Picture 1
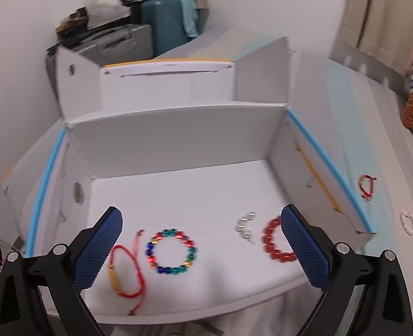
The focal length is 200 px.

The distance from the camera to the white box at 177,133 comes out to 276 millimeters.
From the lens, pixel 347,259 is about 57 millimeters away.
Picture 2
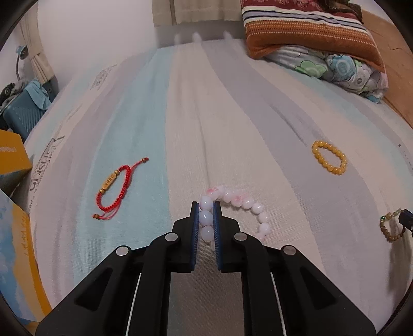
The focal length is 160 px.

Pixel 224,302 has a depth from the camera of 103 millimeters.
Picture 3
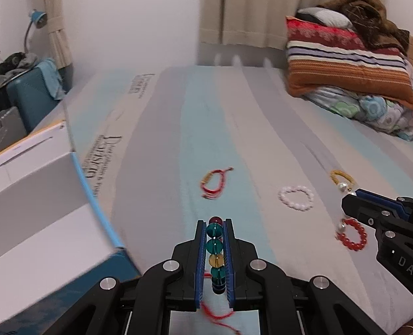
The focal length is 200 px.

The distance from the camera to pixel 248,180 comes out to 420 millimeters.
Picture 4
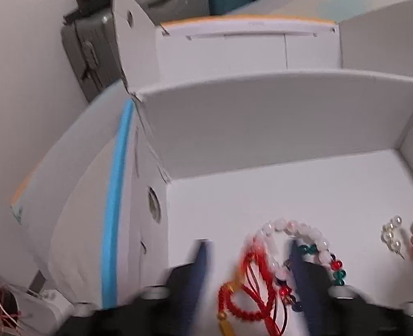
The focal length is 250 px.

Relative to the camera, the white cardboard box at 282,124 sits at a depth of 244 millimeters.
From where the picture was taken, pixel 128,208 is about 148 millimeters away.
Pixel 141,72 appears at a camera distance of 255 millimeters.
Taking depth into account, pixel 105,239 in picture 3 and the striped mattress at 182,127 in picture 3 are 401 millimeters apart.
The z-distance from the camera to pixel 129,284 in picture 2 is 51 millimeters.
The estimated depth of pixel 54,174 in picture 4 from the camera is 348 millimeters.
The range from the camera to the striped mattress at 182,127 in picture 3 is 603 millimeters.
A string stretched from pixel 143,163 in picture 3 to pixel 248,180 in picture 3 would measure 245 millimeters.
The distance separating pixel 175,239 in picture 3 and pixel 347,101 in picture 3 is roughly 933 millimeters.
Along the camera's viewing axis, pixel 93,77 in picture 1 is 340 millimeters out.
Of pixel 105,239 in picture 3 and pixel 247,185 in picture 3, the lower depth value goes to pixel 105,239 in picture 3.
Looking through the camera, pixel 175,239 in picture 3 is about 310 millimeters away.
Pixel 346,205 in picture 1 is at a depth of 184 millimeters.
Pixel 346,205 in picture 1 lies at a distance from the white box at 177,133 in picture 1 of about 245 millimeters.
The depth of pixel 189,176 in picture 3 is 429 millimeters.
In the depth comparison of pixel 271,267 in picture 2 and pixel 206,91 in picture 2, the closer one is pixel 271,267 in picture 2.
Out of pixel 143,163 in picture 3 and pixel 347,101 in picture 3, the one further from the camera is pixel 347,101 in picture 3.
